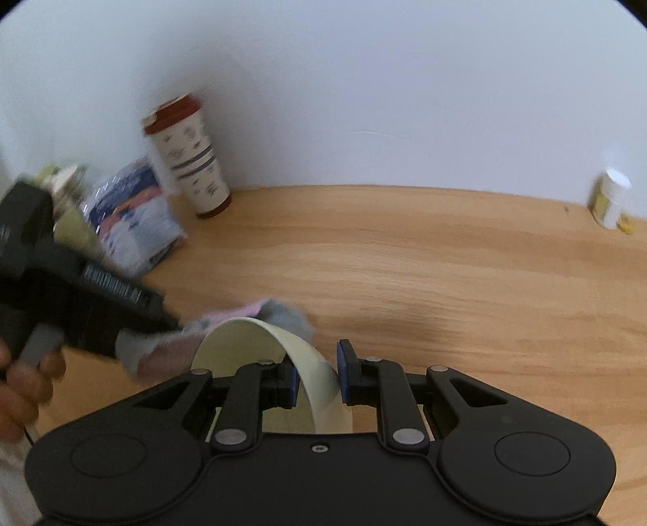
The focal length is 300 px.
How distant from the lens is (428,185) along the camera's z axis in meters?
0.374

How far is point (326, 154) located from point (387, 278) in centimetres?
19.5

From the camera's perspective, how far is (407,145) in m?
0.340

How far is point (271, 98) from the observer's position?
33.6 centimetres

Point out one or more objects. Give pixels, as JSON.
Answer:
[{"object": "pale bowl", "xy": [242, 343]}]

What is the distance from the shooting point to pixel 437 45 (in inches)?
8.94

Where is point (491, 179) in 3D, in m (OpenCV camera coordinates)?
(0.218, -0.128, 0.330)

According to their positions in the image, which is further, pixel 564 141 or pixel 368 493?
pixel 564 141

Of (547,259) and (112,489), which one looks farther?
(547,259)

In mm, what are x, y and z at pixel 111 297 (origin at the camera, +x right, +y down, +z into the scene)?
(-114, 10, 132)

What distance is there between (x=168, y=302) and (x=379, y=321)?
0.891ft

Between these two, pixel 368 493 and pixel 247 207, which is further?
pixel 247 207

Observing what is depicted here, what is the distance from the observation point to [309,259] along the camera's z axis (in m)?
0.351

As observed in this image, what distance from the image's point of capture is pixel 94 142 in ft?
1.523

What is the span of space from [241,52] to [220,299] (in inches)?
12.32

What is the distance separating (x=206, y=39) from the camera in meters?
0.275

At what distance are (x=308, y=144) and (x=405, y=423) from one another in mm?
388

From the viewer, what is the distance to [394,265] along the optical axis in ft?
1.043
